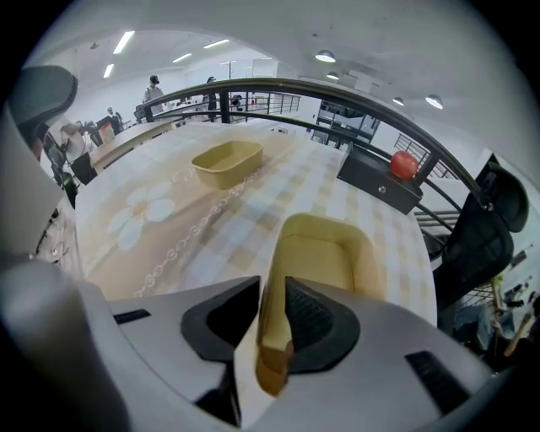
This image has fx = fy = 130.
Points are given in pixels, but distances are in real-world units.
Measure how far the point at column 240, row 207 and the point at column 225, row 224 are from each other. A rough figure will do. about 44 mm
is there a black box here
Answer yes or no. yes
